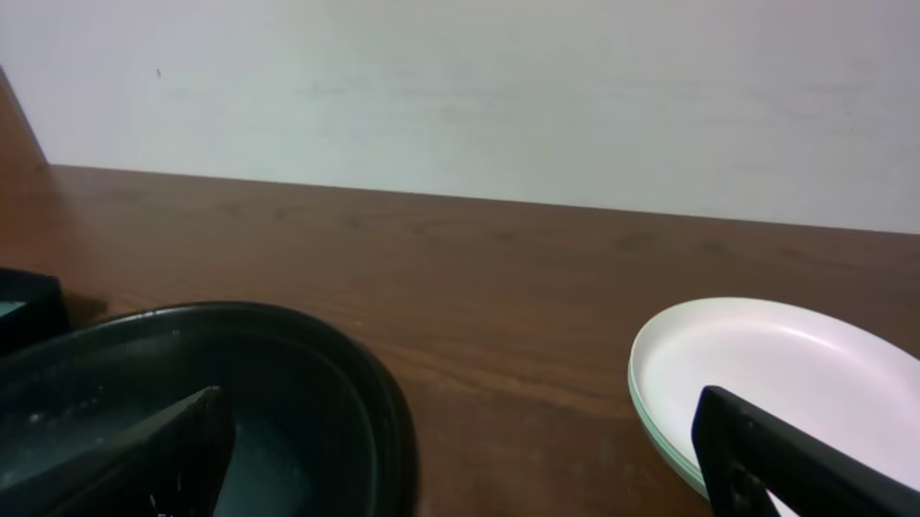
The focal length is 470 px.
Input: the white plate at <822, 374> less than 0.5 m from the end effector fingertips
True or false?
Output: true
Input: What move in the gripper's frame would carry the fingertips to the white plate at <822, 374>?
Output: right: 0.246 m; down: 0.130 m; forward: 0.180 m
